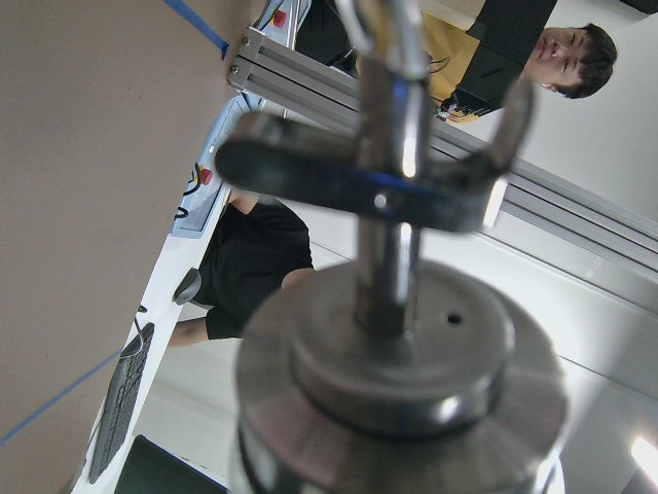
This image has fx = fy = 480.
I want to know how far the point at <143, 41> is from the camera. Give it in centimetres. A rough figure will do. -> 35 cm
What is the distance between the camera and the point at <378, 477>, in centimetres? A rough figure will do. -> 10 cm
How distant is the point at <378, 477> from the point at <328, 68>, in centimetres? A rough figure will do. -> 50 cm
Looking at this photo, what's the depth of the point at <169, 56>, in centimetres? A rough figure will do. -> 40 cm
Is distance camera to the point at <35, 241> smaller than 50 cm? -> Yes
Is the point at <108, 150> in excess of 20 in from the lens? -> No
